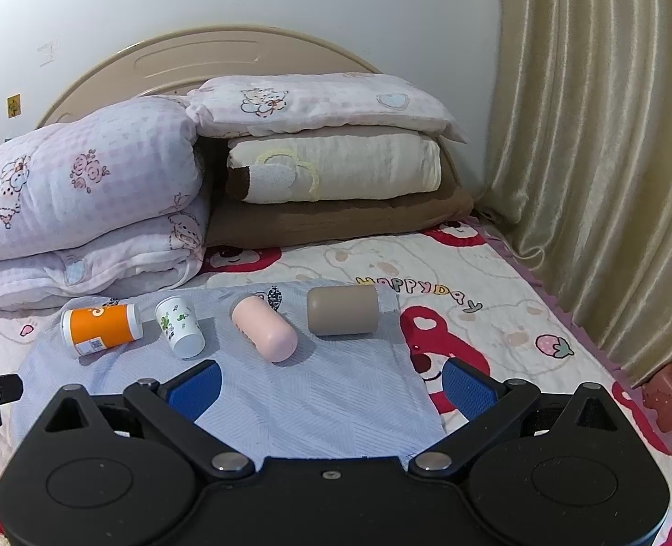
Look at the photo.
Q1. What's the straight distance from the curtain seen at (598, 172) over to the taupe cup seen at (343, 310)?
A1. 783 millimetres.

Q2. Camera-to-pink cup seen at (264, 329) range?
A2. 471 millimetres.

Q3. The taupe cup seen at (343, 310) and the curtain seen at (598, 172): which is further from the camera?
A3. The curtain.

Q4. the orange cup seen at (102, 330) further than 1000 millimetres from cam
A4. No.

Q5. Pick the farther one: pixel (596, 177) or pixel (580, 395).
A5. Pixel (596, 177).

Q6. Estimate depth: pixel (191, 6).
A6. 760 millimetres.

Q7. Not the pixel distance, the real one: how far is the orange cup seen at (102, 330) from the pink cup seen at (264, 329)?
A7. 269 millimetres.

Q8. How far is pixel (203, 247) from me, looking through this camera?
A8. 686 millimetres.

